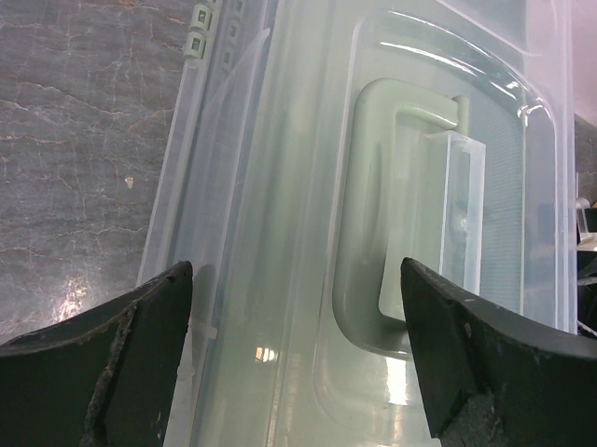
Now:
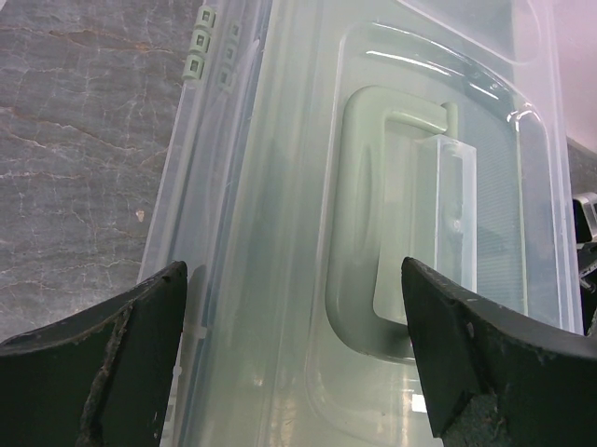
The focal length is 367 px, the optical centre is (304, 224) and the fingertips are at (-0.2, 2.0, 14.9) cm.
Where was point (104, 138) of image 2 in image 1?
[90, 101]
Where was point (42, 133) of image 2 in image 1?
[23, 94]
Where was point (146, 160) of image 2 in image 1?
[134, 125]
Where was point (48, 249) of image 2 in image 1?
[36, 215]
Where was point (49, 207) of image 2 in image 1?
[35, 172]
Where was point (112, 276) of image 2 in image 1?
[102, 243]
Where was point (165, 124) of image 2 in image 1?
[153, 87]
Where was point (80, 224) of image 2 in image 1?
[68, 191]
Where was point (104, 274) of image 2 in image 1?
[95, 241]
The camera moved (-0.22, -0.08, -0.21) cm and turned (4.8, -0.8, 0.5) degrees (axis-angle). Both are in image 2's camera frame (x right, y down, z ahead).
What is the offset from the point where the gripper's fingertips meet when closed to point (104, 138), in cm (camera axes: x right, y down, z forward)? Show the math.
Match in image 1: (90, 101)
Lens distortion: small
Without the rotation = (90, 101) rotated by (-4.8, 0.8, -0.5) degrees = (101, 137)
Parallax in x = 101 - 104 = -3 px, too small to triangulate
Depth by eye: about 29.7 cm
Right of the camera: about -16.3 cm
Down from the camera: about -7.1 cm
Offset = (right, down, depth) - fingertips = (-16.3, -7.1, 29.7) - (-0.2, 2.0, 14.9) = (-16.1, -9.1, 14.8) cm
Between the fingers? no
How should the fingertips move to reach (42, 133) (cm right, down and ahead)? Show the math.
Match in image 1: (23, 94)
Lens distortion: small
Without the rotation = (23, 94) rotated by (-4.8, 0.8, -0.5) degrees = (37, 131)
Parallax in x = 37 - 42 = -5 px, too small to triangulate
Depth by eye: about 27.9 cm
Right of the camera: about -20.2 cm
Down from the camera: about -7.0 cm
Offset = (right, down, depth) - fingertips = (-20.2, -7.0, 27.9) - (-0.2, 2.0, 14.9) = (-20.0, -9.0, 13.0) cm
Between the fingers? no
